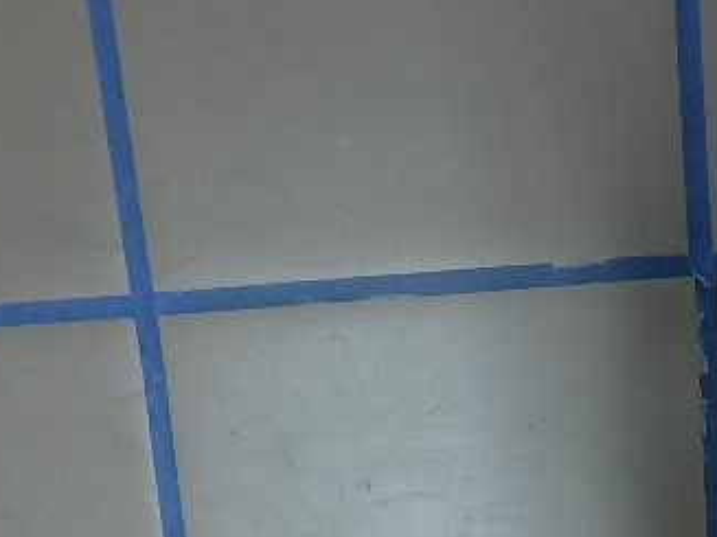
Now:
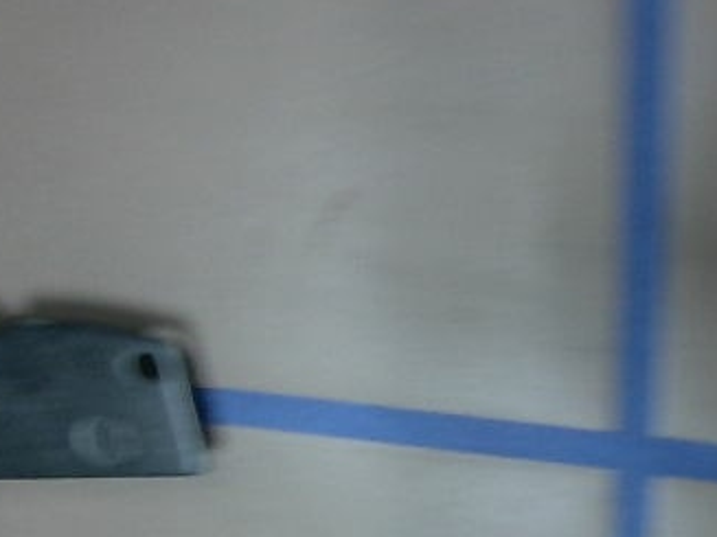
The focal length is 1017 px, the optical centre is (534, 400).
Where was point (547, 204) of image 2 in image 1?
[162, 146]
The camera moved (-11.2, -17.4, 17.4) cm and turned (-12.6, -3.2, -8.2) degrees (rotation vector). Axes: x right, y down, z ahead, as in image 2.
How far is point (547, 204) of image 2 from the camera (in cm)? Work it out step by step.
In image 1: (162, 146)
Lens distortion: small
With the camera's turn undone = (162, 146) rotated by (12.6, 3.2, 8.2) degrees = (254, -154)
Disparity in y = -154 - 204 = -358 px
Pixels from centre = -154 - 400 = -554 px
Depth = (focal length * move down - pixels from centre * move ahead) / disparity = (1017 * (-17.4) - (-554) * 17.4) / (-358) = (-17695.8 - (-9639.6)) / (-358) = -8056.2 / (-358) = 22.5 cm
